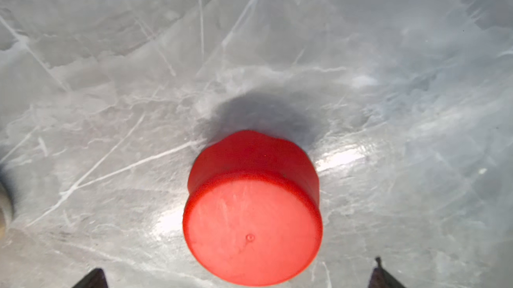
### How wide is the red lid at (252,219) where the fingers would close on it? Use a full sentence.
Edge to edge, the red lid at (252,219) spans 58 mm.

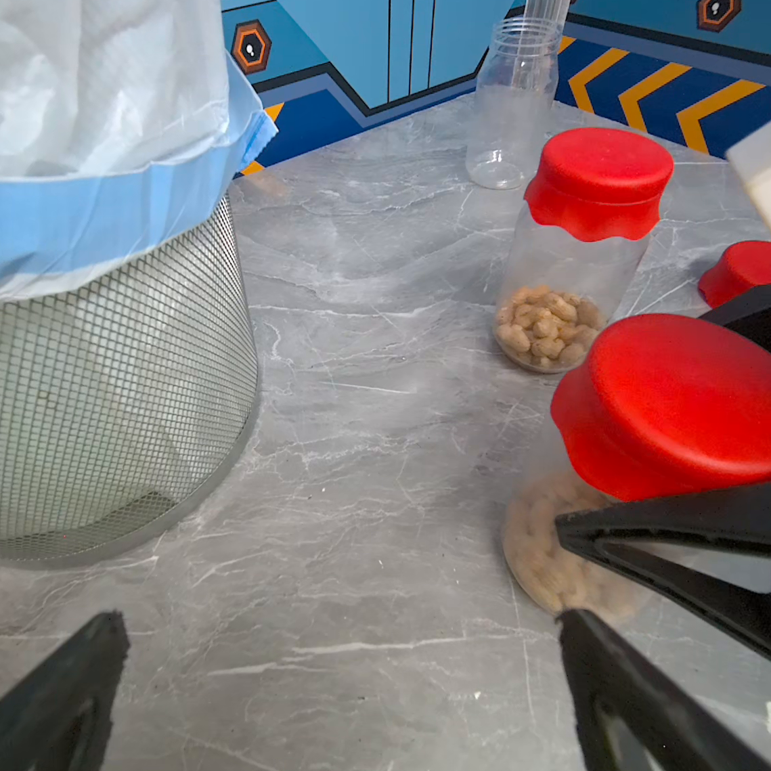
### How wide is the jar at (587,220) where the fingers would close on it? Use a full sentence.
Edge to edge, the jar at (587,220) spans 70 mm.

